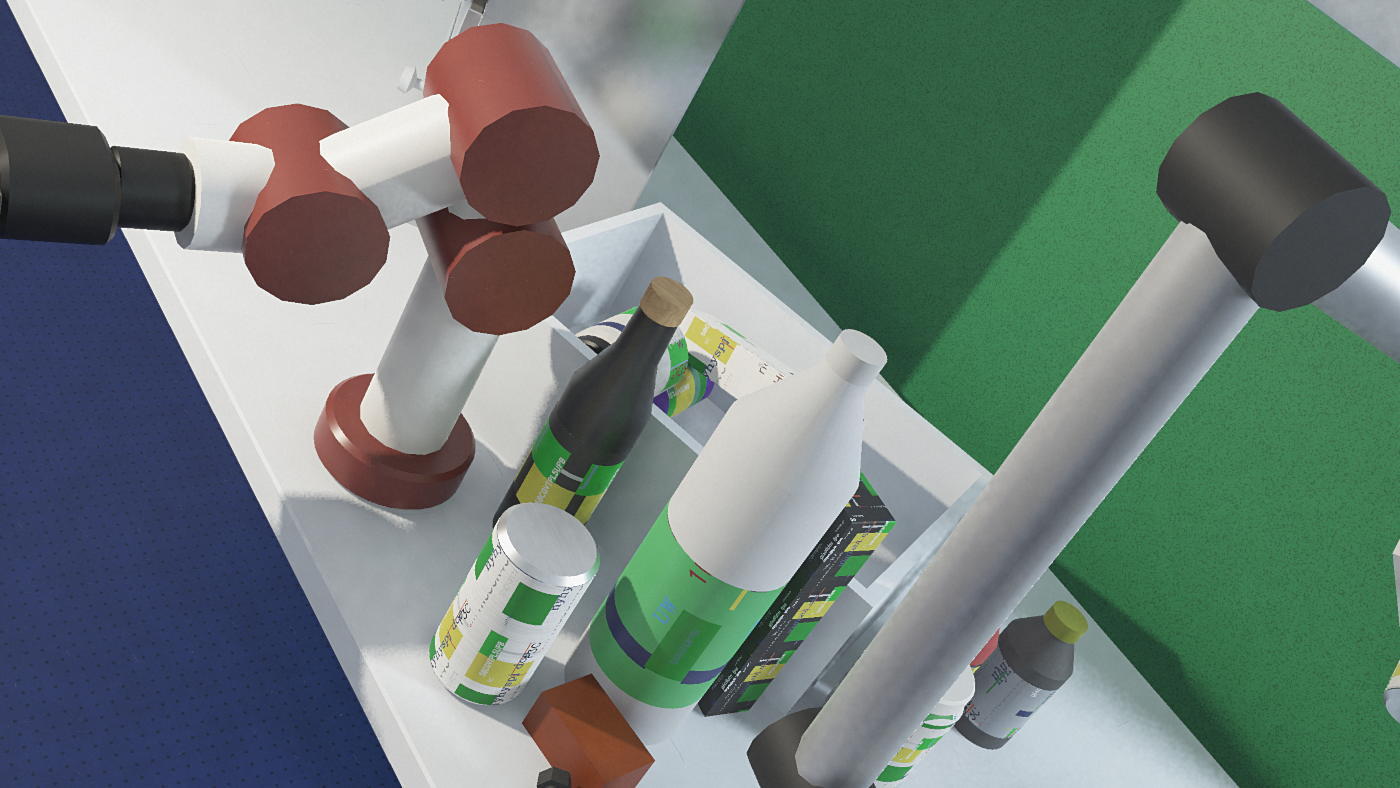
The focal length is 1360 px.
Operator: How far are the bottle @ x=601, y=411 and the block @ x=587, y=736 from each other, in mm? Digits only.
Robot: 206
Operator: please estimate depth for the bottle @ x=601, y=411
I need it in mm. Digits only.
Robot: 889
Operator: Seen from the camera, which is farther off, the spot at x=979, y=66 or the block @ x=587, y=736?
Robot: spot at x=979, y=66
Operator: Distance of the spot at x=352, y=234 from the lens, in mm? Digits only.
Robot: 797
